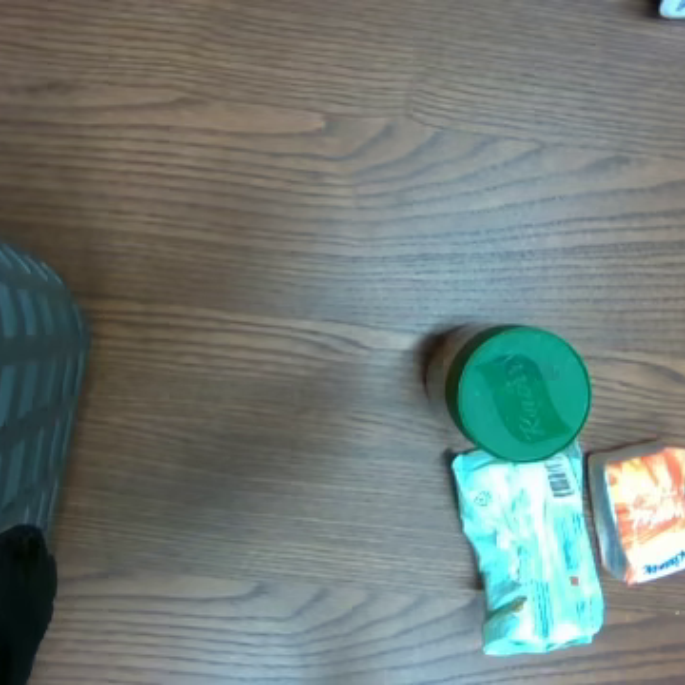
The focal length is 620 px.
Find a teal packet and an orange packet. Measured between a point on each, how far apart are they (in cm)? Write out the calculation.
Teal packet: at (518, 497), depth ≈ 35.7 cm
Orange packet: at (645, 526), depth ≈ 35.7 cm
Offset across the image ≈ 7.6 cm
Depth offset = 35.7 - 35.7 = 0.0 cm
Distance = sqrt(offset across the image^2 + depth offset^2) = sqrt(7.6^2 + 0.0^2) = 7.6 cm
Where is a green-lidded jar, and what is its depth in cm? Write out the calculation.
Location: (510, 389)
Opposite edges: (508, 326), (508, 459)
Size in the image = 459 - 326 = 133 px
True size ≈ 6.3 cm
Distance = focal length * true size / size in the image = 620 * 6.3 / 133 = 29.4 cm
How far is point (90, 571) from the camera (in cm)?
37.2
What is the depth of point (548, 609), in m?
0.348
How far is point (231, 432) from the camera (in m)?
0.372
